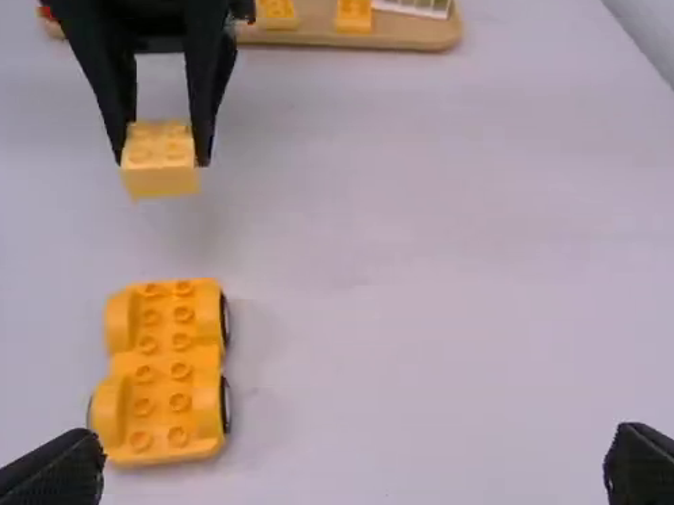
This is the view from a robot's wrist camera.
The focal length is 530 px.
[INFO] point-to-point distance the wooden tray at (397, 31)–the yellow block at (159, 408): 15.9 inches.
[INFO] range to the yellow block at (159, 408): 9.6 inches.
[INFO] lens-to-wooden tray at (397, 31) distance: 19.6 inches.
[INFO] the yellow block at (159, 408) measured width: 2.1 inches.
